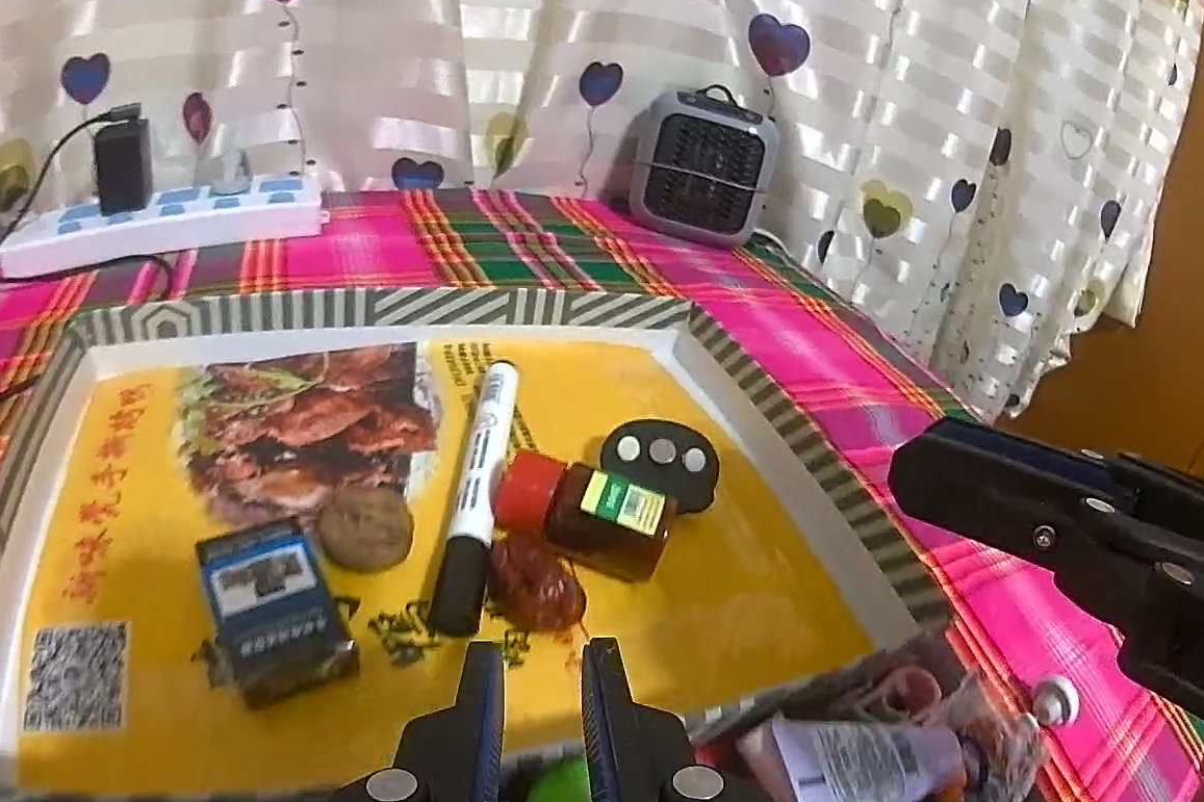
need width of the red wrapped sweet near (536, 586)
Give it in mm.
28 mm
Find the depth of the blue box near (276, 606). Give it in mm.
167 mm
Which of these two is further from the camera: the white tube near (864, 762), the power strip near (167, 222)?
The power strip
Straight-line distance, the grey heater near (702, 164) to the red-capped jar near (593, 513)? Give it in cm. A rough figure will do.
43 cm
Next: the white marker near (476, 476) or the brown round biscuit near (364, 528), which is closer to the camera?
The brown round biscuit
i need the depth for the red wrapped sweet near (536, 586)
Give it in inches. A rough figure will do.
7 in
